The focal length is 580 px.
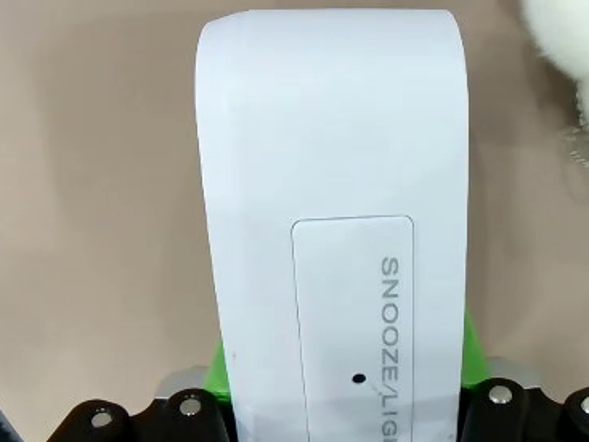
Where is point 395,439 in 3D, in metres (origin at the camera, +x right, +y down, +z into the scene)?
(0.020, 0.045, 0.112)

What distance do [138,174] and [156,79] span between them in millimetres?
26

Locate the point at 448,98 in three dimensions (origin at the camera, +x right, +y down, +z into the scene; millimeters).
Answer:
(25, -20, 91)

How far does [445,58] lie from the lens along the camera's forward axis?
3.57 inches

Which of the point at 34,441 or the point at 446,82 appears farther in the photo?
the point at 34,441

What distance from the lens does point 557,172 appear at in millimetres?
151

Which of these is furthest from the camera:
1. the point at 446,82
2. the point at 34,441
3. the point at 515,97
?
the point at 34,441

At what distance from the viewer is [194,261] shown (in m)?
0.16

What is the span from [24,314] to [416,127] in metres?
0.14

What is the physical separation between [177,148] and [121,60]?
28mm

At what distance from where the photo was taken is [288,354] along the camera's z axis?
0.11 meters

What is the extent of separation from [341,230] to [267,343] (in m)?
0.03

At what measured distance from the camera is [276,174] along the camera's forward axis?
96 millimetres

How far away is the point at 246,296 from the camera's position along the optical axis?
10.3cm

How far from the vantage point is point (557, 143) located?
149 mm

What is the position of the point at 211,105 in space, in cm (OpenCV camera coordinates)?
(-1.4, -1.9, 9.3)

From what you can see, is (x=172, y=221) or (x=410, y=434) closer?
(x=410, y=434)

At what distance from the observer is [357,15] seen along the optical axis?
97 millimetres

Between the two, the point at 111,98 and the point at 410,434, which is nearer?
the point at 410,434

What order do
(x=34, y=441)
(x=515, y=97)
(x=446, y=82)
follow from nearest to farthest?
(x=446, y=82)
(x=515, y=97)
(x=34, y=441)

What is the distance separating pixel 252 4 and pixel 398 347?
8.9cm

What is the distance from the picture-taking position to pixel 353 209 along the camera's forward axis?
0.10 meters
